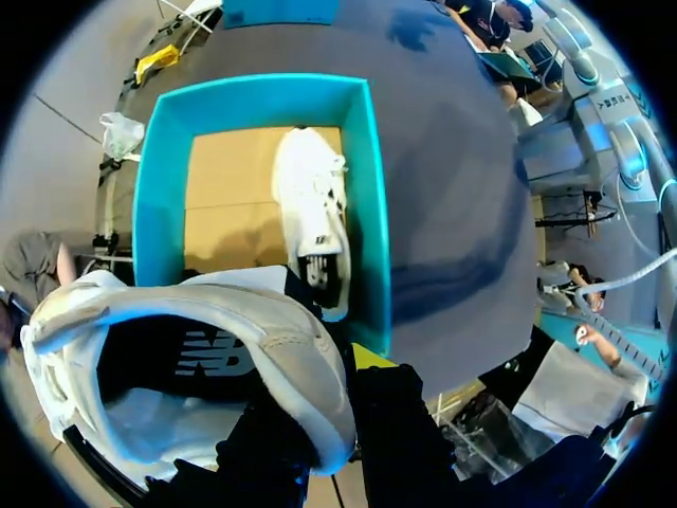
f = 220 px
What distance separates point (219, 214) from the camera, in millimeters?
326 millimeters
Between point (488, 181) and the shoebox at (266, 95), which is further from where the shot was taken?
point (488, 181)
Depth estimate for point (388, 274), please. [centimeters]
24.4 centimeters
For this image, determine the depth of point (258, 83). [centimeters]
21.6 centimeters
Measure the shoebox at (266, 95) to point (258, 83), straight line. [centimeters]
3.2 centimeters
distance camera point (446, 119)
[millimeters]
430 millimeters
